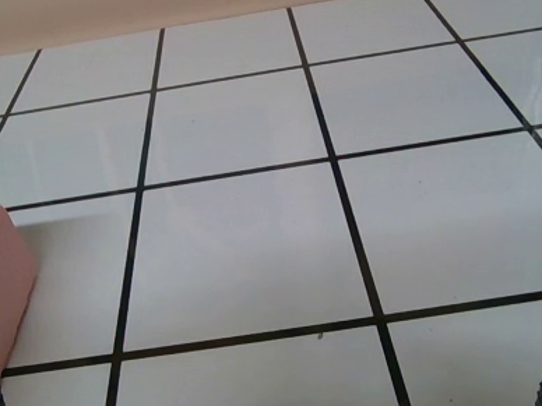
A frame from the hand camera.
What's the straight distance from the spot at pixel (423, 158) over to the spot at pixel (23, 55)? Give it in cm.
approx. 32.7 cm
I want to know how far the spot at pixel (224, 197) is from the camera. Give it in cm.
approx. 26.9 cm
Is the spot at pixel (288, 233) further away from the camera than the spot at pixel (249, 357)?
yep
